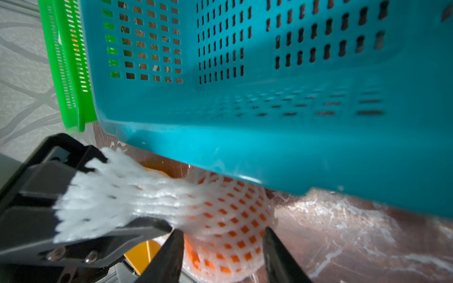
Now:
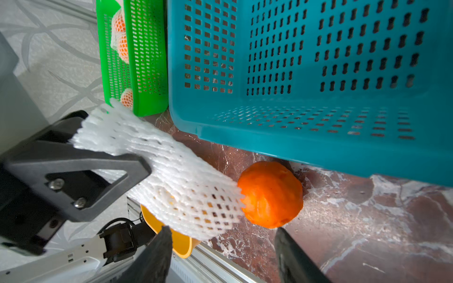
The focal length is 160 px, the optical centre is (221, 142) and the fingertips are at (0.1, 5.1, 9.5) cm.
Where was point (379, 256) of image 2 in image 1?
[358, 273]
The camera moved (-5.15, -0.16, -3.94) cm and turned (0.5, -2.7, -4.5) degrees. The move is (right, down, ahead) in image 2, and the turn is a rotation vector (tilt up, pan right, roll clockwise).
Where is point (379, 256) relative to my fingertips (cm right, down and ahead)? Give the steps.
Same point in image 1: (358, 273)
Lens distortion: small
Without the rotation = (358, 273) rotated by (-0.5, 2.7, 4.5) degrees = (361, 292)
Shift in y = 292 − 256 = 36 px
Pixels from centre = 292 − 142 = 150 px
Depth = (focal length × move down − pixels from centre × move ahead) / shift = (160 × (-0.16) − 150 × (-3.94)) / 36 = (-25.6 − (-591)) / 36 = 565.4 / 36 = 15.7 cm
Right of the camera ≈ 15.6 cm
Down from the camera ≈ 10.5 cm
Offset = (right, down, depth) − fingertips = (15.6, 10.5, 15.7) − (0.1, 5.1, 9.5) = (15.5, 5.4, 6.2) cm
Between the fingers? no
